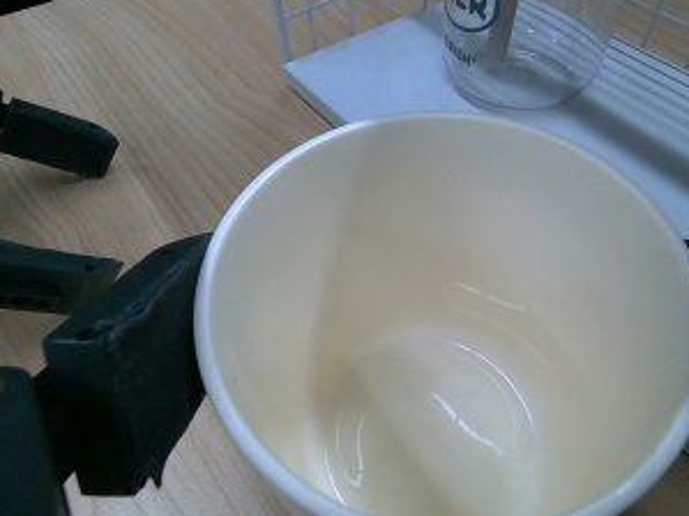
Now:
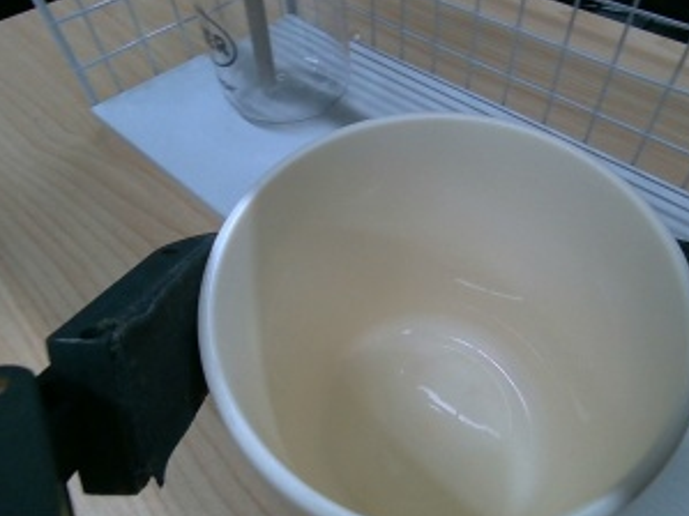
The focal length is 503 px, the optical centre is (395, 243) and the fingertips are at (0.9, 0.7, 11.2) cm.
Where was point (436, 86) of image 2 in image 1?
[688, 82]
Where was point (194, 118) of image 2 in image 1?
[401, 89]
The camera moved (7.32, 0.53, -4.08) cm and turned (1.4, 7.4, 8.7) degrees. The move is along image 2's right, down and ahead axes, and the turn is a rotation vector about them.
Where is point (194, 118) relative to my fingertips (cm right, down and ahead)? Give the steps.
In image 1: (401, 89)
Lens distortion: small
With the camera's turn undone = (401, 89) rotated by (-1.4, -7.4, -8.7) degrees = (314, 107)
Disparity in x = 314 − 194 = 120 px
Pixels from centre = 314 − 395 = -81 px
Depth = (focal length × move right − pixels from centre × move ahead) ÷ disparity = (503 × 7.32 − (-81) × (-4.08)) ÷ 120 = (3681.96 − 330.48) ÷ 120 = 3351.48 ÷ 120 = 27.9 cm
Right of the camera = (x − centre x) × depth ÷ focal length = (194 − 395) × 27.9 ÷ 503 = -11.1 cm
Down from the camera = (y − centre y) × depth ÷ focal length = (118 − 243) × 27.9 ÷ 503 = -6.9 cm
From the fingertips = (right, down, depth) − fingertips = (-11.1, -6.9, 27.9) − (0.9, 0.7, 11.2) = (-12.0, -7.6, 16.7) cm
Would the fingertips close on that exact spot? no
